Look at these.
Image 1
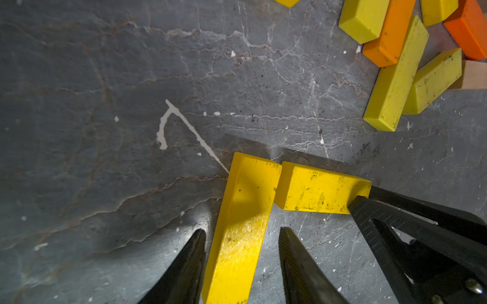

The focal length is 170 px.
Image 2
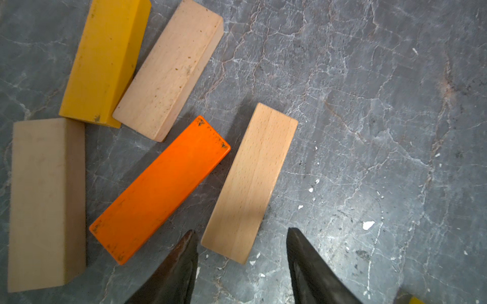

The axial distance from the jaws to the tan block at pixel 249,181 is 2.1 cm.
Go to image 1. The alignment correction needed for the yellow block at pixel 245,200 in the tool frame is 0.1 cm right and 1.5 cm up.
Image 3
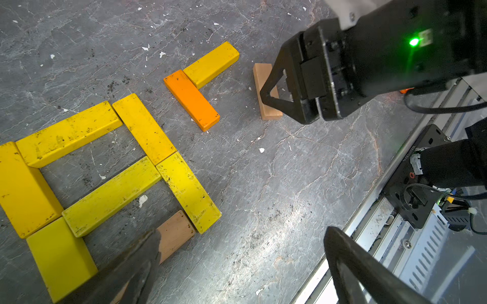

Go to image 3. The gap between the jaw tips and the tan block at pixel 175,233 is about 11.6 cm.
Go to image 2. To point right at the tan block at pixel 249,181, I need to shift 0.4 cm right and 2.3 cm up.
